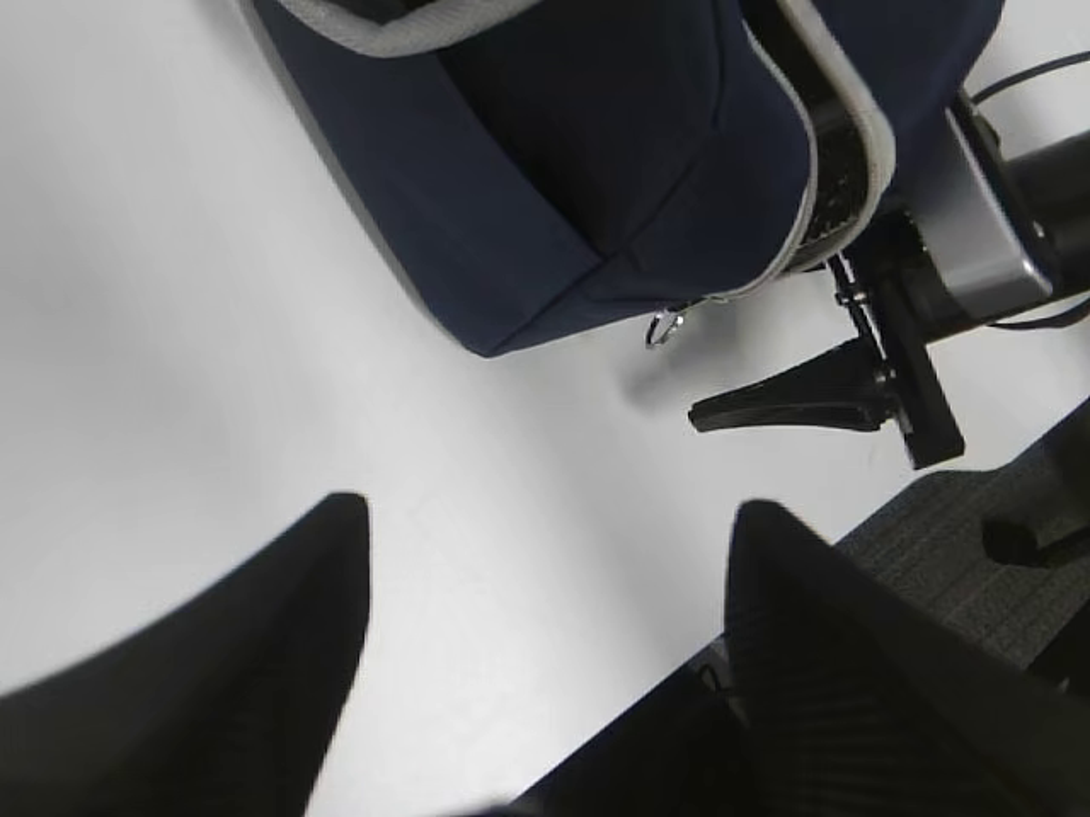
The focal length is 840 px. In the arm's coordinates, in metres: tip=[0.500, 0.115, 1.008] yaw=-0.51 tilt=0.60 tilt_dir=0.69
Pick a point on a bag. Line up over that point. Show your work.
Bag: pixel (596, 154)
Going straight down, the gripper lands at: (419, 571)
Error right in the image ≈ 0.030 m
Error up in the image ≈ 0.114 m
Image right, in the arm's axes = (cos(yaw), sin(yaw)) = (cos(-0.51), sin(-0.51)) = (0.873, -0.488)
Image up, in the arm's axes = (-sin(yaw), cos(yaw)) = (0.488, 0.873)
Move = error right · image right + error up · image up = 0.030 · (0.873, -0.488) + 0.114 · (0.488, 0.873) = (0.082, 0.085) m
Goal = tip + move = (0.500, 0.115) + (0.082, 0.085) = (0.582, 0.200) m
Distance to move = √(0.082² + 0.085²) = 0.118 m
Already lined up (within 0.02 m)? 0.118 ≥ 0.02, so no
